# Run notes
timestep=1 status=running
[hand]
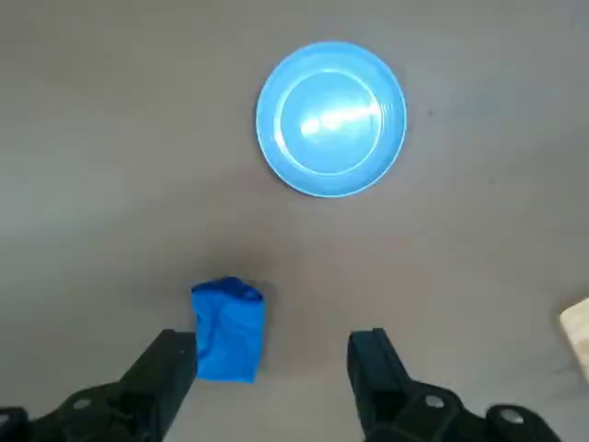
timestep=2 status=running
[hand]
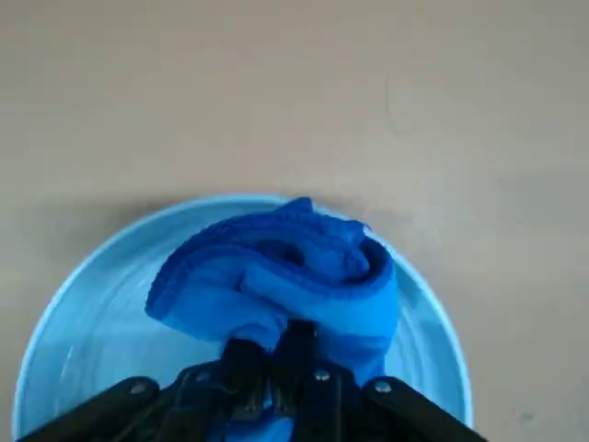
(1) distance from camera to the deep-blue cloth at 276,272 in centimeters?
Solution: 13.7 cm.
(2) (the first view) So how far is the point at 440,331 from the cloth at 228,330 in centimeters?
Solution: 33.0 cm.
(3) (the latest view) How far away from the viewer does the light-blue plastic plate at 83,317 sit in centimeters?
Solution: 16.2 cm.
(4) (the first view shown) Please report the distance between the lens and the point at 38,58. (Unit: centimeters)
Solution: 46.2 cm.
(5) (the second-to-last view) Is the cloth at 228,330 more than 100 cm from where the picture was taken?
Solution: No.
